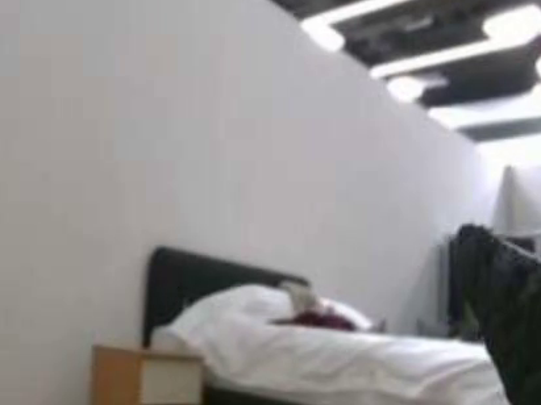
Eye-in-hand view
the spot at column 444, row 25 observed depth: 7.81 m
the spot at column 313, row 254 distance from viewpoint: 4.33 m
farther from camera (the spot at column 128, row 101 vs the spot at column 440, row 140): the spot at column 440, row 140
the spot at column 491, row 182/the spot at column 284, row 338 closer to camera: the spot at column 284, row 338
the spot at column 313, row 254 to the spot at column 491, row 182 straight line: 3.03 m
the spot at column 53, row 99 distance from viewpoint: 2.78 m
